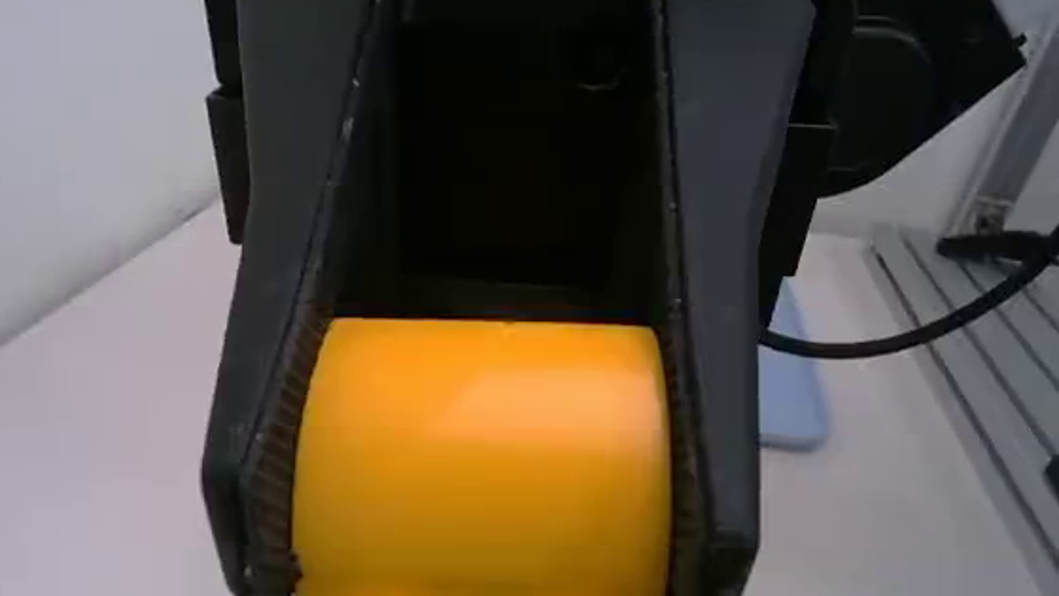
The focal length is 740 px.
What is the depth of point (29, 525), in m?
0.38
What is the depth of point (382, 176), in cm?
10.0
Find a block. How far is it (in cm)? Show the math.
Position in the image: (481, 434)
Opposite edges: (301, 570), (666, 570)
Apparent size = 666 - 301 = 365 px
Physical size ≈ 3.2 cm
Distance = focal length * physical size / apparent size = 740 * 3.2 / 365 = 6.5 cm
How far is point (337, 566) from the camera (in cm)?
6.5
